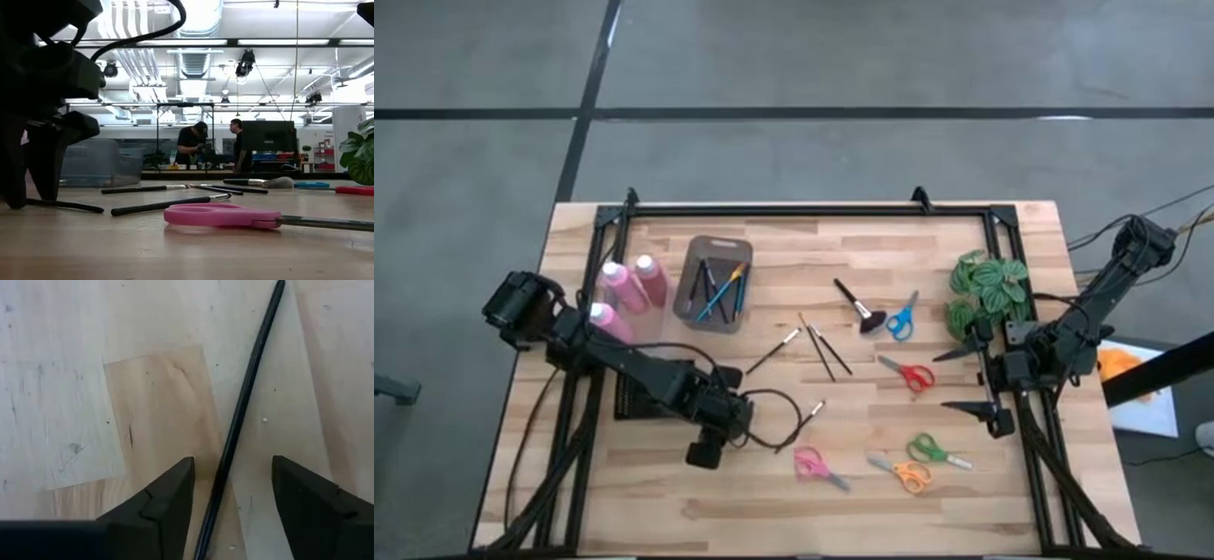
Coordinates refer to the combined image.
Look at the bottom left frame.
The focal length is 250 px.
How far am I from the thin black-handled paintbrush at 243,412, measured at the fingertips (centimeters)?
2.4

